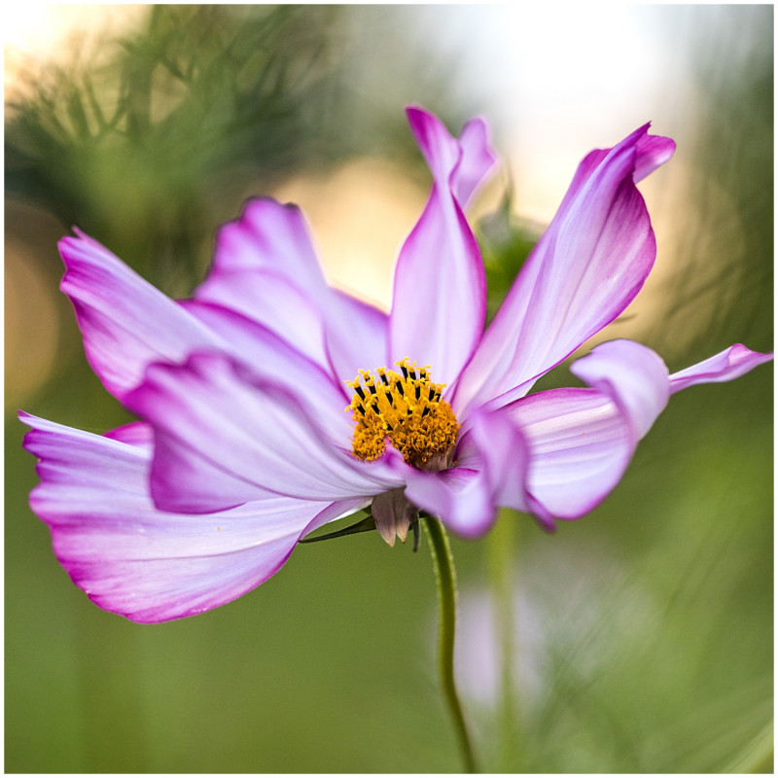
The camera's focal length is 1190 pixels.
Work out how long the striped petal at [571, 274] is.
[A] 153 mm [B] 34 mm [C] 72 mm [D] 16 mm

[B] 34 mm

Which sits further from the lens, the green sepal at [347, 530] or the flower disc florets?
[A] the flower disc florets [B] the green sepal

[A] the flower disc florets

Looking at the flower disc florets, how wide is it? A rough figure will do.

13 mm

